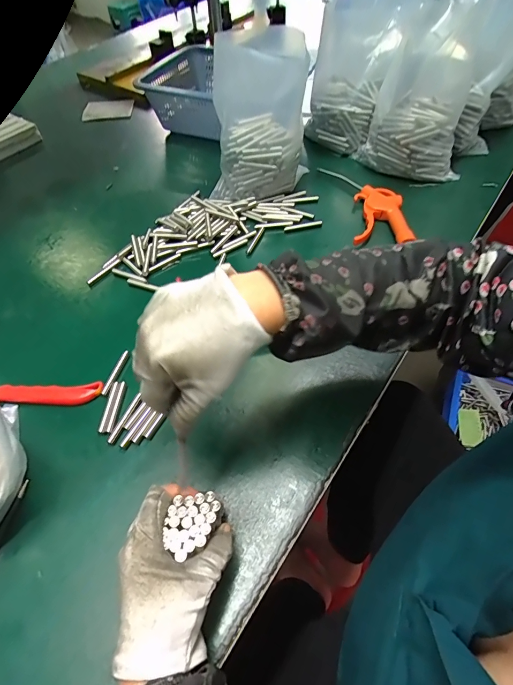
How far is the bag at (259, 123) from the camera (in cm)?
53.2
